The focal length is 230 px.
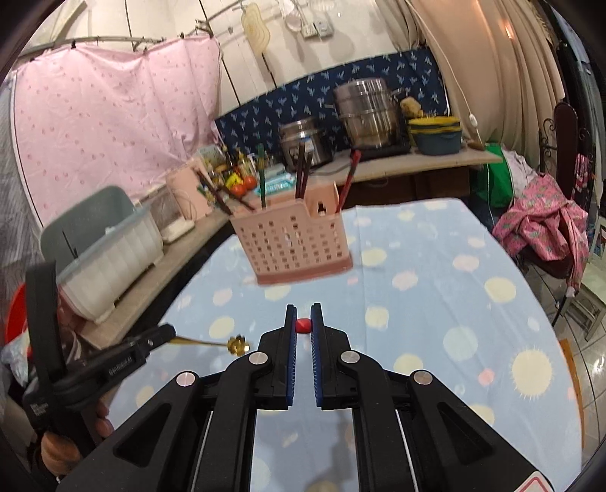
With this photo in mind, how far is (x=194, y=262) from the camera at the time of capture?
69.6 cm

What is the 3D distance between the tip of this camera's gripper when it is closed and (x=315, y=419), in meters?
0.160

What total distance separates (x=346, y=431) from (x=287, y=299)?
0.783ft

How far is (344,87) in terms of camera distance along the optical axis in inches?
32.57

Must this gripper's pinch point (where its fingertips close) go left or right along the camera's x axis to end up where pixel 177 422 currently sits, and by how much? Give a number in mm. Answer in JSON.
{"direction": "left", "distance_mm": 34}

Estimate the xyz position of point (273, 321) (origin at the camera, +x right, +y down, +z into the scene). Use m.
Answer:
(-0.049, 0.105, 0.355)

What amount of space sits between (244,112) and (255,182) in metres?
0.558

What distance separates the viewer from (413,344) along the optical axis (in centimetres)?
24.4

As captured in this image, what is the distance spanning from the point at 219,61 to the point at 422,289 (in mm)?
1802

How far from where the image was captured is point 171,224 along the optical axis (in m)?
0.814

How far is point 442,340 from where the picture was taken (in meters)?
0.231

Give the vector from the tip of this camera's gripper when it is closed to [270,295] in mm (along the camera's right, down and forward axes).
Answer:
(-61, 37, 283)

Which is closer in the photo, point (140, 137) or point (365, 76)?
point (140, 137)

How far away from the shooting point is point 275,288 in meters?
0.425

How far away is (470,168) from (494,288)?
0.825m

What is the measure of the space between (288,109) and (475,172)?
108.4 centimetres

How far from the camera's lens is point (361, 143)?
0.959 m

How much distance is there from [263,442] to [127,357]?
0.169 metres

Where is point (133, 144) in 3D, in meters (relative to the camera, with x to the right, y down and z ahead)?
(-0.780, -0.503, 0.773)

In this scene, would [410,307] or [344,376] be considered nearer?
[344,376]

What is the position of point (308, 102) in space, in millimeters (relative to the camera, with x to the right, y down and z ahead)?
(23, -892, 1175)

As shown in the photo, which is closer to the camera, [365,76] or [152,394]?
[152,394]

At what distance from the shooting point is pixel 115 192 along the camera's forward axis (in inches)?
23.72

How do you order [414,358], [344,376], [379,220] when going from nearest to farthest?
[344,376] < [414,358] < [379,220]

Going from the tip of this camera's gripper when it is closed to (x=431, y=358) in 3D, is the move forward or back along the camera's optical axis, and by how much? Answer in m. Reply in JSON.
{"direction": "forward", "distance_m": 0.090}

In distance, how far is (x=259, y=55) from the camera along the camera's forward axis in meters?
1.104

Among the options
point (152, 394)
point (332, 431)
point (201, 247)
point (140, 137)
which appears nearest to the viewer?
point (332, 431)
